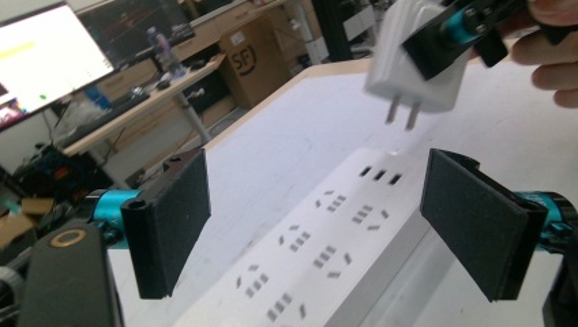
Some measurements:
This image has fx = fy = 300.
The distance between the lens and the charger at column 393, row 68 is 0.147 m.
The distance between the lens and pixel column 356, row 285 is 0.170 m.
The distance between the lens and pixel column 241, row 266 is 0.215 m.
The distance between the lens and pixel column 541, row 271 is 0.165 m.
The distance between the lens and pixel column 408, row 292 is 0.185 m.
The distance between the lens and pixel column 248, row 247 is 0.274 m.
